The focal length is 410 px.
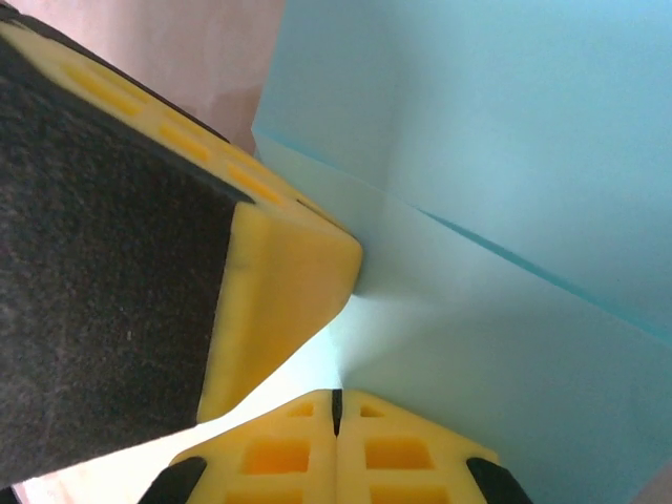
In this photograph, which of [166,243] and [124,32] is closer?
[166,243]

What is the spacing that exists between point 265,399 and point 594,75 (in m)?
0.102

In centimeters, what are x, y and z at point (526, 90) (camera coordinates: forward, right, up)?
(6.4, 3.0, 2.6)

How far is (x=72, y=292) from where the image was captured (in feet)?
0.151

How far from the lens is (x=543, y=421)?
7.0 cm

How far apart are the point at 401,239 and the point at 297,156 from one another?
3.1cm

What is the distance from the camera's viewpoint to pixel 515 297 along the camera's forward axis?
0.230ft

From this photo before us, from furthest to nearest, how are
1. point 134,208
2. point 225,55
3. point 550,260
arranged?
point 225,55 → point 550,260 → point 134,208

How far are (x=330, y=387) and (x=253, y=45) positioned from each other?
8.2cm

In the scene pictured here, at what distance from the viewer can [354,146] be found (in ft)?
0.276

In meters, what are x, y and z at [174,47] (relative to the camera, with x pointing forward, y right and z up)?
(0.113, -0.044, 0.057)

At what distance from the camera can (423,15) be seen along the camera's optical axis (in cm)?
7.2

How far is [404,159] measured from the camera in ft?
0.257

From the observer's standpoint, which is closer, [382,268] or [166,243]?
[166,243]

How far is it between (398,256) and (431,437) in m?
0.033

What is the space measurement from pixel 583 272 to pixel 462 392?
31 millimetres

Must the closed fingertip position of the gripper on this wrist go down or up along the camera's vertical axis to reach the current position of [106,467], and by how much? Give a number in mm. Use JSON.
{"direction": "down", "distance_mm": 59}

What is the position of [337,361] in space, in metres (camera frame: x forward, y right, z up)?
(0.095, 0.000, -0.024)

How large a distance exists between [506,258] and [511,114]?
2.4 centimetres

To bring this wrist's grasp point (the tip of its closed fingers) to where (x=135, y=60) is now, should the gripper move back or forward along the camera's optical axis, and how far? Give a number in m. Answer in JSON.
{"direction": "forward", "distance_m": 0.030}

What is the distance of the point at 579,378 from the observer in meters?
0.066

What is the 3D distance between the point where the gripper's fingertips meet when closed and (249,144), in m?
0.067

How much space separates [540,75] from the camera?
0.063 metres

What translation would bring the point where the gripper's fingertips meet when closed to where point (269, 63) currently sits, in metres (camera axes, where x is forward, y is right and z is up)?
(0.001, -0.016, 0.079)

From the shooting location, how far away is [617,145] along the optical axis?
59mm

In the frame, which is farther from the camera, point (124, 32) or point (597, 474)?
point (124, 32)

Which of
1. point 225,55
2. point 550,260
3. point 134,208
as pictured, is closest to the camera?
point 134,208
